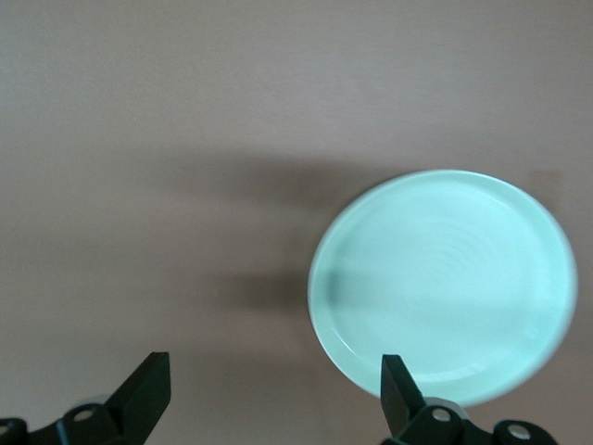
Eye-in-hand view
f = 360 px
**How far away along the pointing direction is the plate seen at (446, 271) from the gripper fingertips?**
10.3 cm

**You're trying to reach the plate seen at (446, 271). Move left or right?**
Right

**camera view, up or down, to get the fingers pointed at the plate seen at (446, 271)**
Up

